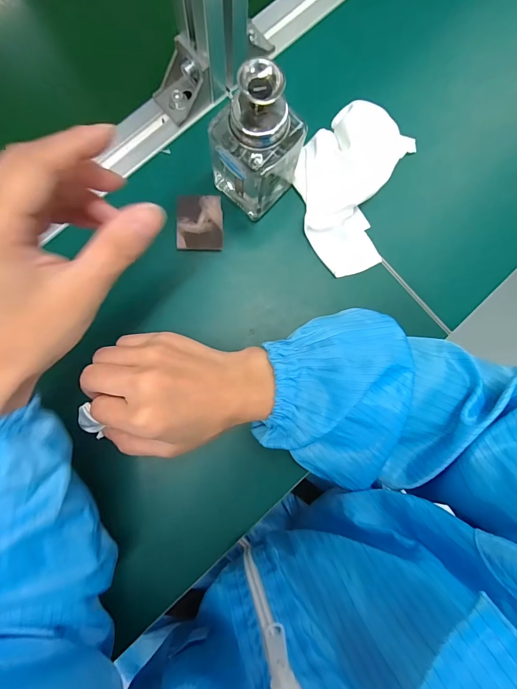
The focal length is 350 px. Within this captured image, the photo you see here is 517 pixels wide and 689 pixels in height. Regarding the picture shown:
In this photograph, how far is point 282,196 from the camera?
1.034 feet

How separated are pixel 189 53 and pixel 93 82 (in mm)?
502

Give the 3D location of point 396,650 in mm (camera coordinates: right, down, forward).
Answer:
(67, 149, 170)

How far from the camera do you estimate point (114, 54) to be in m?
0.635

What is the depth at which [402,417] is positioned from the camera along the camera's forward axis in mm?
252

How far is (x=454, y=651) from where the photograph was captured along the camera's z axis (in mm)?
135

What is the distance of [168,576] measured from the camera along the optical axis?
30.1 centimetres

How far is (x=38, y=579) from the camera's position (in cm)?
20.9

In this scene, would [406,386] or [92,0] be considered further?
[92,0]

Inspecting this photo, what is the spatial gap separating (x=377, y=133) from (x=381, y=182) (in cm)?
4.3

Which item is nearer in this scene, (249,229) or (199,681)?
(199,681)

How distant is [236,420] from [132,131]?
0.269 meters

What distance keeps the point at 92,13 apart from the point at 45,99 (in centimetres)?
15.9

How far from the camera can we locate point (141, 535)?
29.5 centimetres

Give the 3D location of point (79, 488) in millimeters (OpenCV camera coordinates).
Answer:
(-119, 96, 234)

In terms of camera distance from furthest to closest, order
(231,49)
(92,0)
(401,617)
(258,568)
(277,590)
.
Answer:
(92,0) → (231,49) → (258,568) → (277,590) → (401,617)

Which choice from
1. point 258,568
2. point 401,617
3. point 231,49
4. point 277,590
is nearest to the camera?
point 401,617

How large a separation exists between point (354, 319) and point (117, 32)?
2.326ft

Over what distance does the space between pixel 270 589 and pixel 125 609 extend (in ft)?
0.482

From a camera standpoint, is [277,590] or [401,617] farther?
[277,590]

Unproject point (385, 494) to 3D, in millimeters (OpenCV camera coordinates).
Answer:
(97, 115, 268)

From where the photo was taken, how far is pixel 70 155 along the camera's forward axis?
0.161 m

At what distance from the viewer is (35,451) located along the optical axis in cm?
19.7
